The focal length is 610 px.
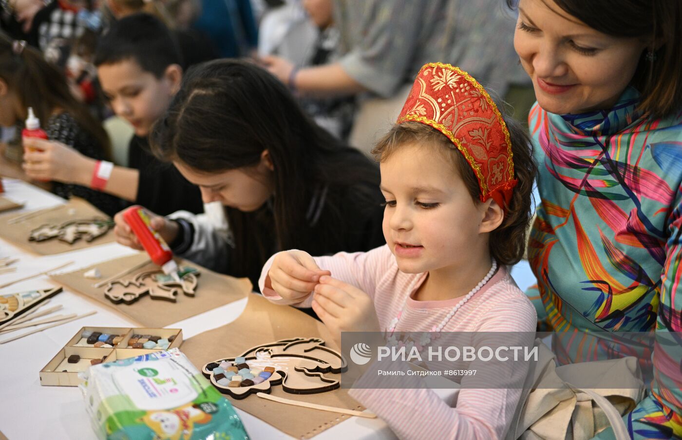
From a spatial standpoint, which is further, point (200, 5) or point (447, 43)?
point (200, 5)

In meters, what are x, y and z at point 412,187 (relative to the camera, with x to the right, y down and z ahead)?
(0.12, -0.05, 0.98)

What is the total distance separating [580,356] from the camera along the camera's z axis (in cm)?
116

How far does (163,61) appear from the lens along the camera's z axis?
230 cm

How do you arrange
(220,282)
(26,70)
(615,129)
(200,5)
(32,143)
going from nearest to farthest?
(615,129) < (220,282) < (32,143) < (26,70) < (200,5)

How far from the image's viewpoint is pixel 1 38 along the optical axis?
2.42m

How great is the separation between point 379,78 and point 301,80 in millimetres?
401

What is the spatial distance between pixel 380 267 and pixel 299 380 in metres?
0.32

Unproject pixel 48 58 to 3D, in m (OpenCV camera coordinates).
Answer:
(-1.56, -0.86, 3.24)

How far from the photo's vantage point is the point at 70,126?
7.76ft

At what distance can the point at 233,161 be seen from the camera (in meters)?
1.50

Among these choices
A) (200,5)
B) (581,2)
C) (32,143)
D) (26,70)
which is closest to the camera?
(581,2)

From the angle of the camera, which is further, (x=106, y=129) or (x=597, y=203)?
(x=106, y=129)

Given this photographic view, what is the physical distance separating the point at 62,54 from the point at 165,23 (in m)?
0.84

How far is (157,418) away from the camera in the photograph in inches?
31.0

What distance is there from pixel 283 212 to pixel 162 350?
60cm

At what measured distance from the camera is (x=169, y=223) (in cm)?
173

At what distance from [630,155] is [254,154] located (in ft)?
2.87

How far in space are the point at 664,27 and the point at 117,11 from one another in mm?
2754

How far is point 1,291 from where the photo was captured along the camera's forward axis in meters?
1.38

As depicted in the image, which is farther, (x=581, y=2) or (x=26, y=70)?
(x=26, y=70)

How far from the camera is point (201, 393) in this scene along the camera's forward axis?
856 mm

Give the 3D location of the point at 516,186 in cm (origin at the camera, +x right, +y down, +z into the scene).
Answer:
(31, -6, 106)
